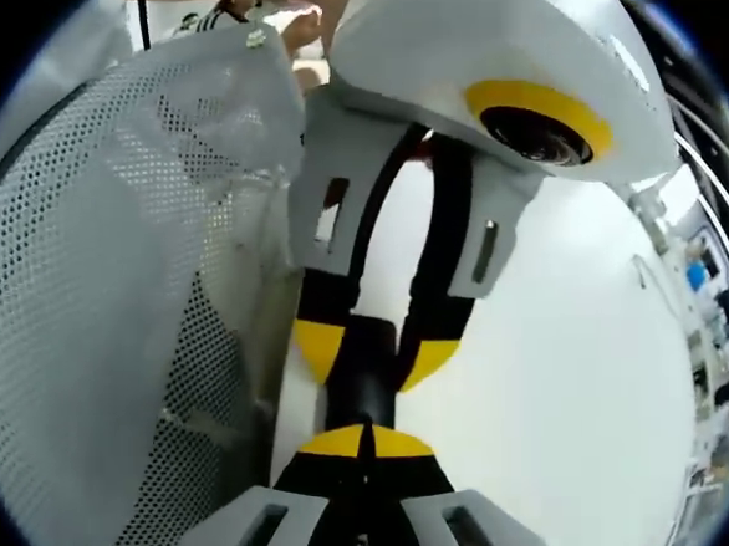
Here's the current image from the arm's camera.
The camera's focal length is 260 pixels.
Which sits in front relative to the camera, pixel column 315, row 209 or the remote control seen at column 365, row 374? It looks like pixel column 315, row 209 is nearer.
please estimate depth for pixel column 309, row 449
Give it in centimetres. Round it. I'd say 8 centimetres.
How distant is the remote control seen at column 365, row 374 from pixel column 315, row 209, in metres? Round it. Roughly 0.09 metres in a straight line.
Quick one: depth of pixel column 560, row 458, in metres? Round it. Somewhere near 0.13 metres.
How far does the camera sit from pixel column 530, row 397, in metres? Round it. Pixel column 530, row 397 sits about 0.16 metres away.
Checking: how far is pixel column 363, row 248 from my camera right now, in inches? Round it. The camera is 4 inches from pixel column 363, row 248.
